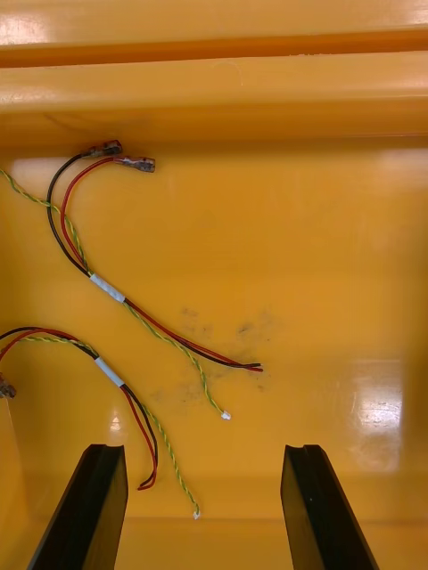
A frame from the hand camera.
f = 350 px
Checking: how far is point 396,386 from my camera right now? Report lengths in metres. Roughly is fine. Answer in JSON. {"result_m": 0.22}
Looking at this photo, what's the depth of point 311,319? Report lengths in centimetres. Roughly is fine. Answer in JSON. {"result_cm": 21}
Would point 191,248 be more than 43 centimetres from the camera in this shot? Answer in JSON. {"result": false}
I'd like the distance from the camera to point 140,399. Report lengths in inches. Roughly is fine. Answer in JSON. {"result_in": 9}
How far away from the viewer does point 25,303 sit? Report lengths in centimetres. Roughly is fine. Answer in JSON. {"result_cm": 22}
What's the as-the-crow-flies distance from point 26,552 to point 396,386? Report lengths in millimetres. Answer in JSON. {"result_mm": 277}
